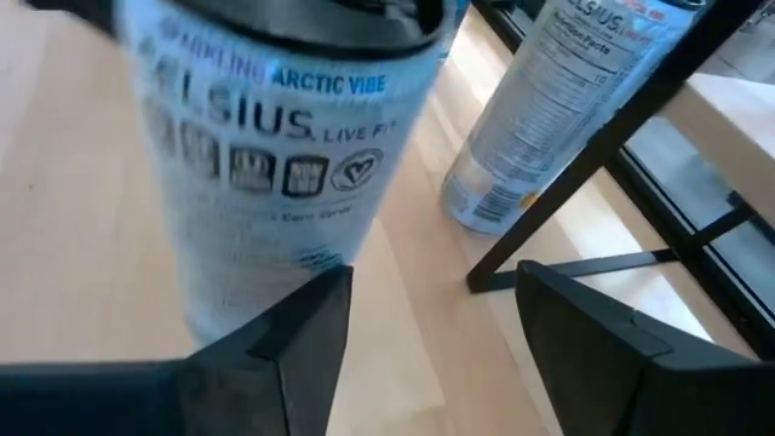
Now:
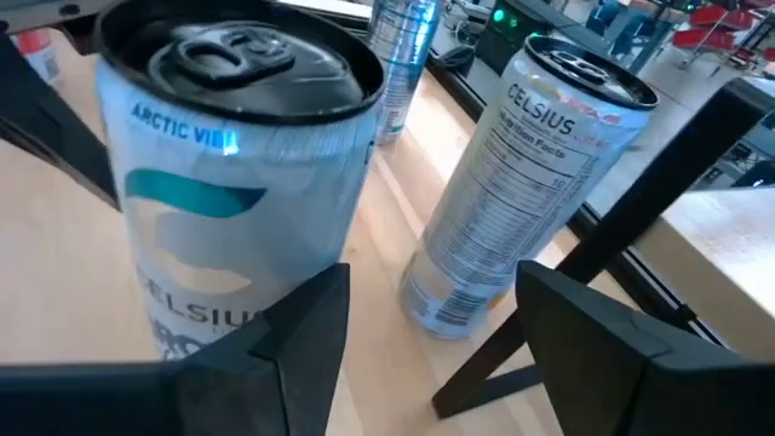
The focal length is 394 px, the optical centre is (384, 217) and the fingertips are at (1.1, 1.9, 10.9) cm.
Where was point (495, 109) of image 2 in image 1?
[550, 12]
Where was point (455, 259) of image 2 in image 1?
[498, 156]
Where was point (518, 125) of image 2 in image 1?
[570, 23]
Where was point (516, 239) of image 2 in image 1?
[555, 135]
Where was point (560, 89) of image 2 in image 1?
out of view
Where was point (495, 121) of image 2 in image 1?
[548, 22]
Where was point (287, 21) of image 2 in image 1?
out of view
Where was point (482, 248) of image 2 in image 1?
[524, 144]
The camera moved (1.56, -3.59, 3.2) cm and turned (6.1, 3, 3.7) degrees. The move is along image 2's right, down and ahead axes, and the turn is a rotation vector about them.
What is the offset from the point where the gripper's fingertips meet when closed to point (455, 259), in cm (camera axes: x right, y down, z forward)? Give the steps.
In image 1: (498, 156)
Lens distortion: small
Corrected for the turn = (498, 156) rotated by (-6.1, -3, -3.7) degrees = (472, 193)
Disparity in y = 193 - 259 = -66 px
Pixels from centre = 193 - 217 = -24 px
Depth = (focal length · move down - pixels from centre · move ahead) / disparity = (394 · (-3.59) - (-24) · 3.2) / (-66) = (-1414.46 - (-76.8)) / (-66) = -1337.66 / (-66) = 20.3 cm
Right of the camera = (x - centre x) · depth / focal length = (455 - 384) · 20.3 / 394 = 3.7 cm
Down from the camera = (y - centre y) · depth / focal length = (259 - 217) · 20.3 / 394 = 2.2 cm
From the fingertips = (right, down, depth) - fingertips = (3.7, 2.2, 20.3) - (1.1, 1.9, 10.9) = (2.6, 0.3, 9.4) cm
If I closed now, would that point be between the fingertips? no
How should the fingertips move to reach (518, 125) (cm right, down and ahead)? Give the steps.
In image 1: (570, 23)
Lens distortion: small
Corrected for the turn = (570, 23) rotated by (-6.1, -3, -3.7) degrees = (527, 66)
Disparity in y = 66 - 125 = -59 px
Pixels from centre = 66 - 217 = -151 px
Depth = (focal length · move down - pixels from centre · move ahead) / disparity = (394 · (-3.59) - (-151) · 3.2) / (-59) = (-1414.46 - (-483.2)) / (-59) = -931.26 / (-59) = 15.8 cm
Right of the camera = (x - centre x) · depth / focal length = (518 - 384) · 15.8 / 394 = 5.4 cm
Down from the camera = (y - centre y) · depth / focal length = (125 - 217) · 15.8 / 394 = -3.7 cm
From the fingertips = (right, down, depth) - fingertips = (5.4, -3.7, 15.8) - (1.1, 1.9, 10.9) = (4.3, -5.6, 4.9) cm
If I closed now, would that point be between the fingertips? no
